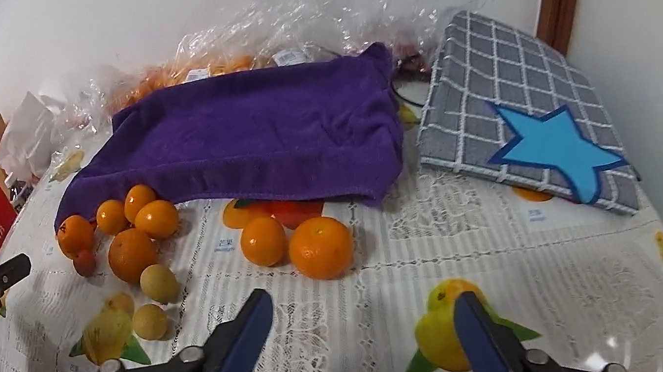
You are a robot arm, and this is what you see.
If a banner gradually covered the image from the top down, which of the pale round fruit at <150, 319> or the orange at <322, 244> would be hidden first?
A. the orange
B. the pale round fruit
A
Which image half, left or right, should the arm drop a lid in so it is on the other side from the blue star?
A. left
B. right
A
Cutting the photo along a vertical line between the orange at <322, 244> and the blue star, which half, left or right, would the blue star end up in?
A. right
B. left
A
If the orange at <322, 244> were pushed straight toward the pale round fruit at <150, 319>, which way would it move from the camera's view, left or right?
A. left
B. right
A
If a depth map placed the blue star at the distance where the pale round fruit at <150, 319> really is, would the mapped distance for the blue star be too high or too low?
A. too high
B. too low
B
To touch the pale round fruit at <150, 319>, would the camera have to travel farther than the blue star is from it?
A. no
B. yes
A
